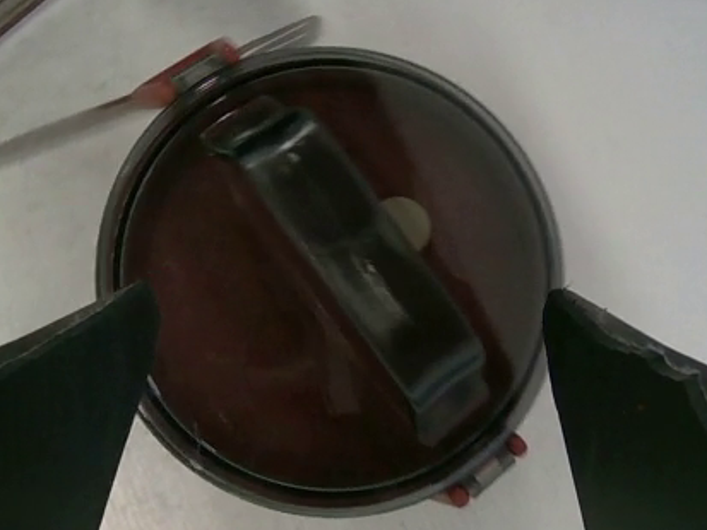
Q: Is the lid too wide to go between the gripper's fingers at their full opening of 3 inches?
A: yes
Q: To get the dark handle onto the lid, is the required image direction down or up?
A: up
